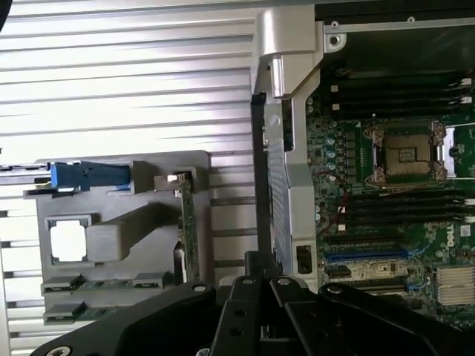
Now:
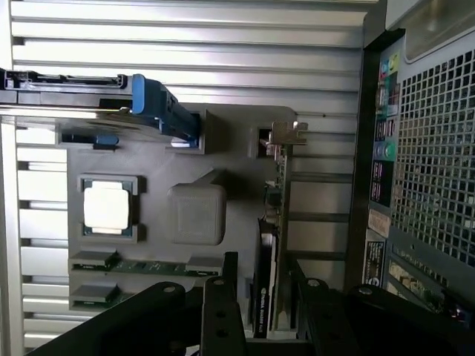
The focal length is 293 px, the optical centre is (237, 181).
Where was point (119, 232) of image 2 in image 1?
[80, 259]
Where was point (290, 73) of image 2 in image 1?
[202, 124]
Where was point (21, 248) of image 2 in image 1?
[4, 280]
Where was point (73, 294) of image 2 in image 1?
[47, 312]
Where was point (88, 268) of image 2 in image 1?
[57, 290]
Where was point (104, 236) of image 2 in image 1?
[68, 264]
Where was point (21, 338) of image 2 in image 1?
[9, 355]
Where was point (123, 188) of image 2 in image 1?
[81, 224]
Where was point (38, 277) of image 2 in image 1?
[21, 302]
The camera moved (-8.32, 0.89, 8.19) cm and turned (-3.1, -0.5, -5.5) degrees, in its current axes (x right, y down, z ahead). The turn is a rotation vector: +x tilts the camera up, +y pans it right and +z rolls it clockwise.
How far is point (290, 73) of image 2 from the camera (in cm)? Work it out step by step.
Same point in image 1: (202, 124)
Lens distortion: small
Corrected for the turn = (202, 124) rotated by (3.1, 0.5, 5.5) degrees = (211, 104)
Shift in x = 211 - 290 = -79 px
Pixels from centre = 211 - 237 = -26 px
Depth = (focal length × move right - pixels from centre × move ahead) / shift = (293 × (-8.32) - (-26) × 8.19) / (-79) = (-2437.76 - (-212.94)) / (-79) = -2224.82 / (-79) = 28.2 cm
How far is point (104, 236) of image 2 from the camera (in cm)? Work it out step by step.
Same point in image 1: (68, 264)
Lens distortion: small
Corrected for the turn = (68, 264) rotated by (3.1, 0.5, 5.5) degrees = (67, 231)
Shift in x = 67 - 104 = -37 px
Pixels from centre = 67 - 237 = -170 px
Depth = (focal length × move right - pixels from centre × move ahead) / shift = (293 × (-8.32) - (-170) × 8.19) / (-37) = (-2437.76 - (-1392.3)) / (-37) = -1045.46 / (-37) = 28.3 cm
